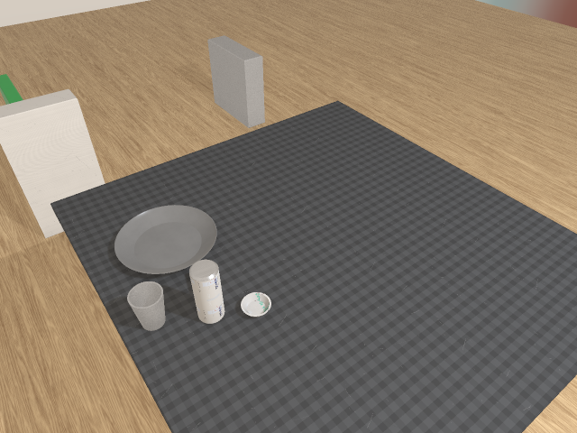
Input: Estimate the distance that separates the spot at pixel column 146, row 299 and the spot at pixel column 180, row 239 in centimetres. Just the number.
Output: 21.5
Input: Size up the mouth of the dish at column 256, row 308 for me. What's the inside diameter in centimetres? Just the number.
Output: 5.4
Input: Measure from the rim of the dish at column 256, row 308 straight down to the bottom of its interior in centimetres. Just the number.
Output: 1.3
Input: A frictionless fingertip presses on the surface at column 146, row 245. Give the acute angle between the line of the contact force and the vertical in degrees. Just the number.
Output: 0
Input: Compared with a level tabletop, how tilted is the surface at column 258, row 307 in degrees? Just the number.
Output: 0
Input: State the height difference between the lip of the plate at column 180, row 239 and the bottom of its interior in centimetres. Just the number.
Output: 2.3
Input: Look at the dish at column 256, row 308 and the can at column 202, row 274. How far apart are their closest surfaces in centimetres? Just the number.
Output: 3.3
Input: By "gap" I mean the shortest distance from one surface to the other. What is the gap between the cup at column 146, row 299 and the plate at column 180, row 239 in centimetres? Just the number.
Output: 7.6
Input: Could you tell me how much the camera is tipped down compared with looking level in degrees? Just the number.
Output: 41
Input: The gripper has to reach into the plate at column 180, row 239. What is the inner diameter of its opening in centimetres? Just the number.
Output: 22.9
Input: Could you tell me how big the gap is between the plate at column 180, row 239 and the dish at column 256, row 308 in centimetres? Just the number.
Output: 14.0
